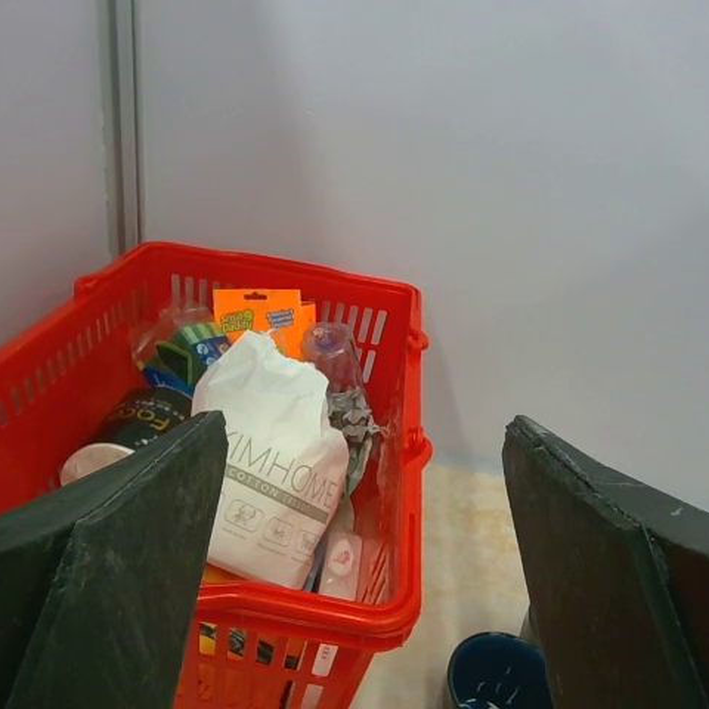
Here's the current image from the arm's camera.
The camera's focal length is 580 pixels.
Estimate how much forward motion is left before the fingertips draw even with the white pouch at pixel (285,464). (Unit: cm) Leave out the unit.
12

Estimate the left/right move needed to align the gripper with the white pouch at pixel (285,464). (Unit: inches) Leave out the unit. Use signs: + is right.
-2

